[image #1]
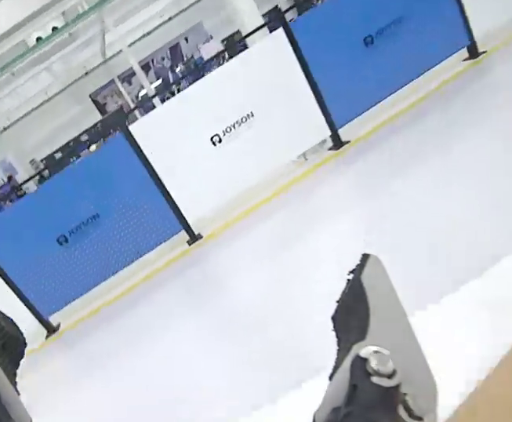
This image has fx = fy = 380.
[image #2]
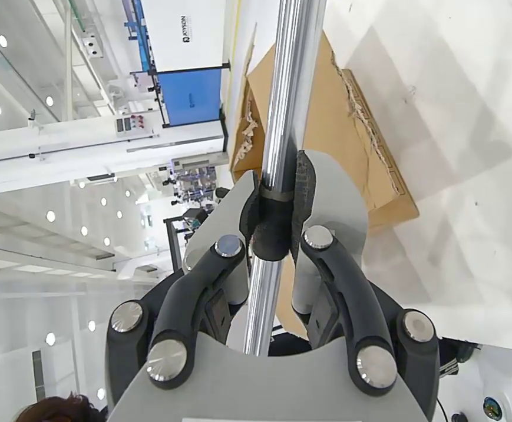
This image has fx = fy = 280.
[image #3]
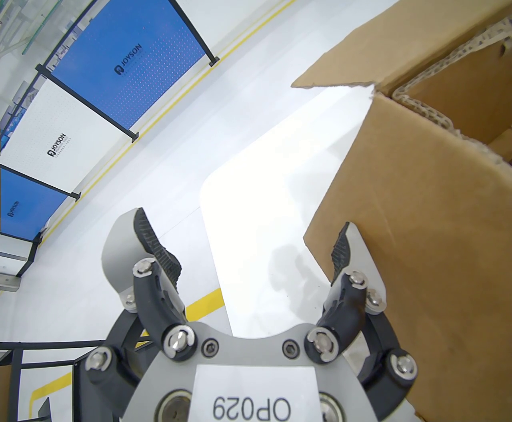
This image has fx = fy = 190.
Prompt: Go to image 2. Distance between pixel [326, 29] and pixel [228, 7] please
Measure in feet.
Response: 11.6

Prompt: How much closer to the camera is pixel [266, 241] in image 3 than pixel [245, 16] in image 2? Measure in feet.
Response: 7.8

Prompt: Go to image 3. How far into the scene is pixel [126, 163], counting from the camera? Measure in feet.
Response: 7.7

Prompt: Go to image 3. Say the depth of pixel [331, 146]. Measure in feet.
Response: 1.7

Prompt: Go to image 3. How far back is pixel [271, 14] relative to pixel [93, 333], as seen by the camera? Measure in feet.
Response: 1.4

